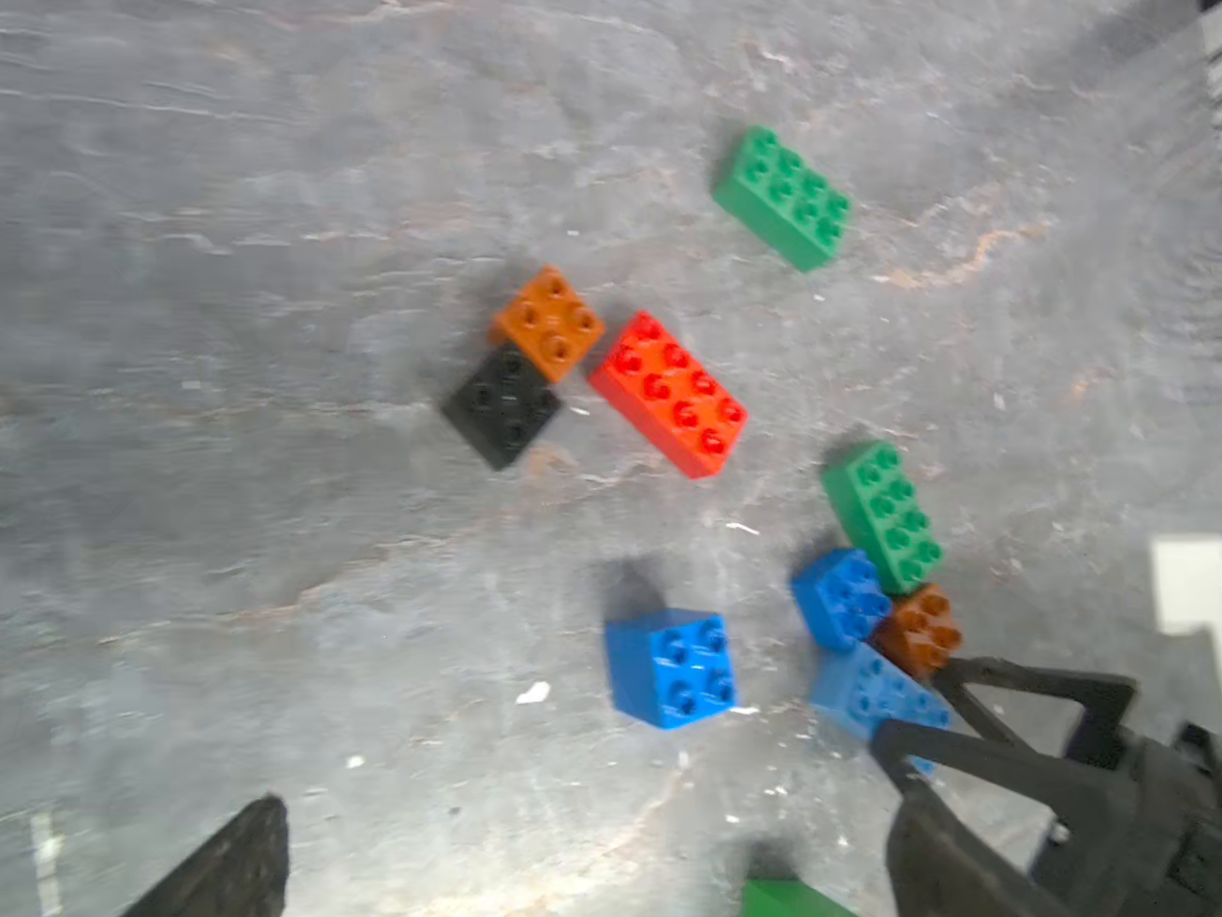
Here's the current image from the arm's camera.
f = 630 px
The orange brick located at (548, 324) is approximately 3.1 cm in width.
A string stretched from the blue brick located at (667, 651) to the orange brick located at (548, 324) would measure 11.9 cm.
The depth of the blue brick located at (667, 651) is 21.7 cm.
